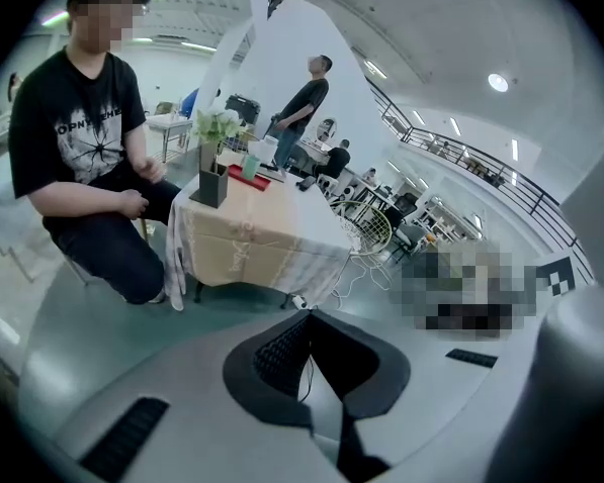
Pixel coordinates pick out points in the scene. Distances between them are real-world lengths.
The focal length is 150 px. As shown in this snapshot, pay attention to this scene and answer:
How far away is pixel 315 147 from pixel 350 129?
103.6cm

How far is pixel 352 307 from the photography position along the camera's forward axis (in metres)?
1.213

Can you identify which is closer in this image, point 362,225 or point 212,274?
point 212,274

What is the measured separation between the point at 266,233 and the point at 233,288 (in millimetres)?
641

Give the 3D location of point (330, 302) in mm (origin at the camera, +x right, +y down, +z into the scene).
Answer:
(222, 487, 1153)

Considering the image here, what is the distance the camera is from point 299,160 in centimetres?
255.4

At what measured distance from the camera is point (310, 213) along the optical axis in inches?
24.64

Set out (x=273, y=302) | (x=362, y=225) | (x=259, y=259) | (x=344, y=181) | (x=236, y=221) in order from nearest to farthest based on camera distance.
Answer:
(x=236, y=221) < (x=259, y=259) < (x=273, y=302) < (x=362, y=225) < (x=344, y=181)

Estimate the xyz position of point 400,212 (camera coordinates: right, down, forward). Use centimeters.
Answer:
(174.9, -50.8, 240.5)

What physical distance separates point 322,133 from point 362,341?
152.90 inches

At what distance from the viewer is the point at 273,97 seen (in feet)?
7.149

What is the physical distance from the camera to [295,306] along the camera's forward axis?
99.9cm

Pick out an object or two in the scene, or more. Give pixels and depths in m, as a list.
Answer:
- tray (254,181): 0.610 m

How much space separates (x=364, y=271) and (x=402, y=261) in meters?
1.323

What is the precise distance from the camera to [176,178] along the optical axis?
147.4 cm

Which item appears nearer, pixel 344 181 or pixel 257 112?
pixel 257 112

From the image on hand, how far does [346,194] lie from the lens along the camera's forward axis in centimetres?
369.5

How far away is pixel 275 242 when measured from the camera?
1.534ft
